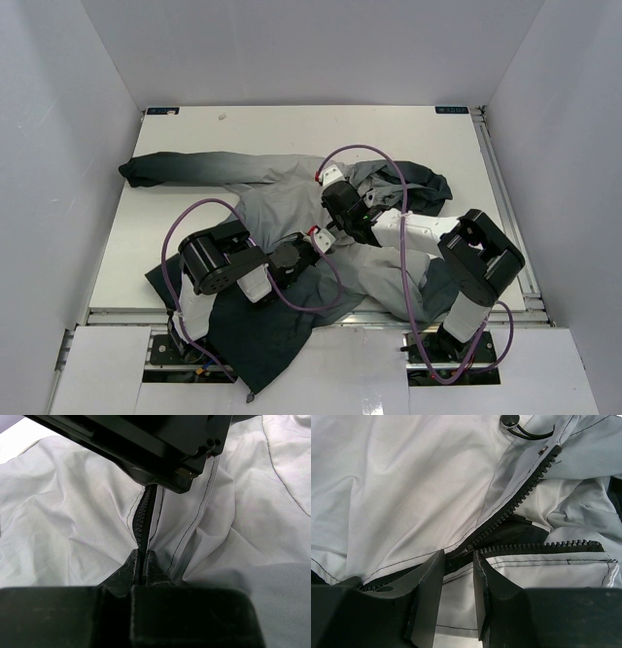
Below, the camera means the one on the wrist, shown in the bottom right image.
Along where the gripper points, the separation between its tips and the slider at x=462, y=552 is 0.5 centimetres.
